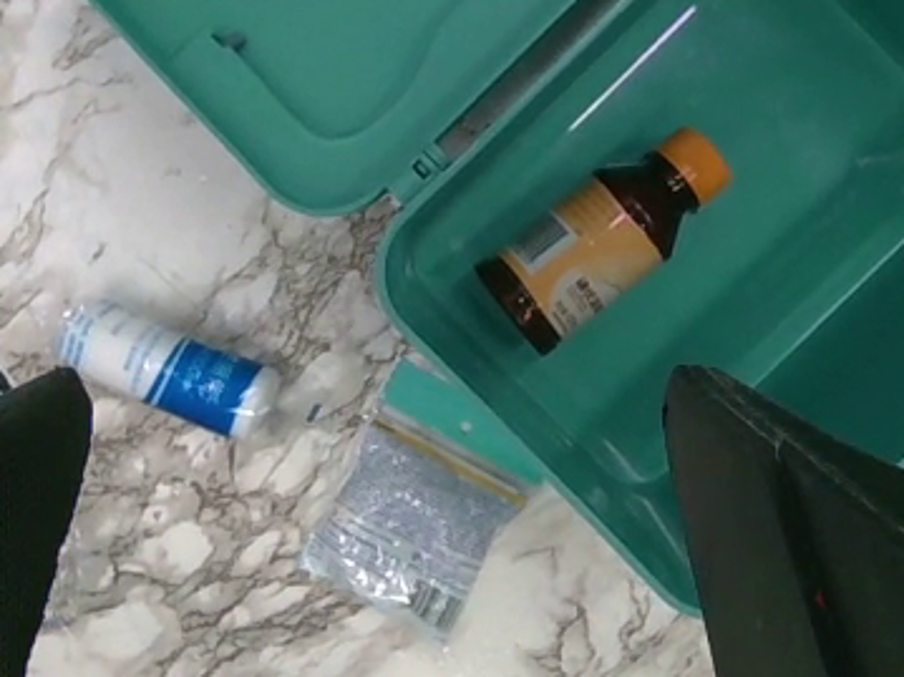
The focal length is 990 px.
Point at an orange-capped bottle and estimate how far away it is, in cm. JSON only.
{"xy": [608, 235], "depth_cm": 35.9}
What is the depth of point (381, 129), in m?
0.30
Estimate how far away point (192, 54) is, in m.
0.32
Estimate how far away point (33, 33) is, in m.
0.41
